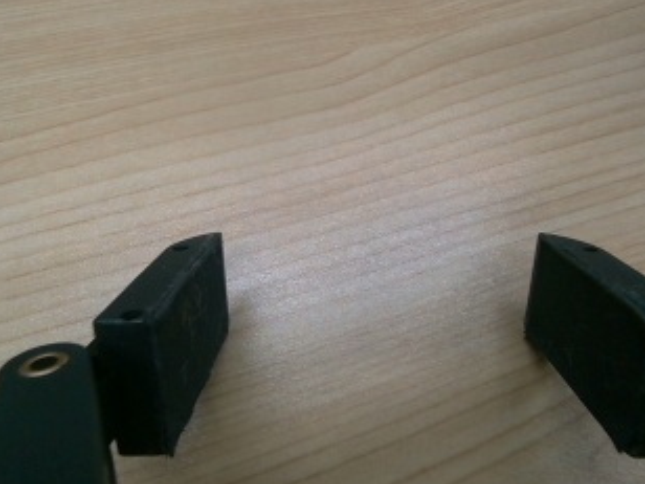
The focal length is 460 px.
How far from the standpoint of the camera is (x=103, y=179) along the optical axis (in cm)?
12.5

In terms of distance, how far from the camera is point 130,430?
0.065 metres

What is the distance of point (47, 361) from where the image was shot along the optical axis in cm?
6.3

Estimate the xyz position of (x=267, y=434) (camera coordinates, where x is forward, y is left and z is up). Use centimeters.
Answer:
(9.4, 1.1, -4.0)

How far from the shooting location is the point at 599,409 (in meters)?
0.071

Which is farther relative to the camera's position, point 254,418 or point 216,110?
point 216,110

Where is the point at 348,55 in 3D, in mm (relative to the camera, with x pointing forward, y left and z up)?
(146, -8, 60)

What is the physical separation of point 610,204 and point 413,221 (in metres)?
0.053

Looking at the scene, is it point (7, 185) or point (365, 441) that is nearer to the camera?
point (365, 441)

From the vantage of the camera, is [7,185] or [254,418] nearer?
[254,418]

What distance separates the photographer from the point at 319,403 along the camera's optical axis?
97 mm

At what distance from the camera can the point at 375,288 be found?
0.357 feet

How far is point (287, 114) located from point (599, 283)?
95mm

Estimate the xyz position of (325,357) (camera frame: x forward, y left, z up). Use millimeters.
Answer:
(101, -1, -26)

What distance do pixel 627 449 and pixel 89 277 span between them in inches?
4.48

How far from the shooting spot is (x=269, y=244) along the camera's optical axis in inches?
4.52

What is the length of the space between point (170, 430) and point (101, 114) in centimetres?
10.5

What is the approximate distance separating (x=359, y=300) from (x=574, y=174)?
0.231 feet

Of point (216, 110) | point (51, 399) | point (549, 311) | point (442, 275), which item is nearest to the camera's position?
point (51, 399)

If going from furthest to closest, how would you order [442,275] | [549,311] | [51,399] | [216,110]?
[216,110] → [442,275] → [549,311] → [51,399]

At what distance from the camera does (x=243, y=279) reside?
0.110 m

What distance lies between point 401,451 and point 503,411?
24mm

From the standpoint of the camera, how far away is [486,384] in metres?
0.098
